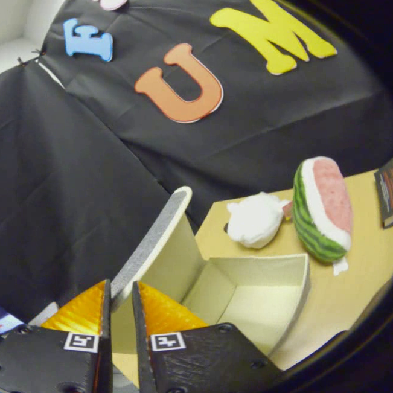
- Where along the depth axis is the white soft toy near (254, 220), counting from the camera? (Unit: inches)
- about 19.8 in
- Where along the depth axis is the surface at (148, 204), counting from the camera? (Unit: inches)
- about 38.2 in
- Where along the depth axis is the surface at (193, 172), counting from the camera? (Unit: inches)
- about 35.7 in
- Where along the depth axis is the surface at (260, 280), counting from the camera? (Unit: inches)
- about 15.4 in
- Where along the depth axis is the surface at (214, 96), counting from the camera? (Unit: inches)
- about 24.5 in
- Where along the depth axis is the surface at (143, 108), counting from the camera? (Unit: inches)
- about 30.3 in
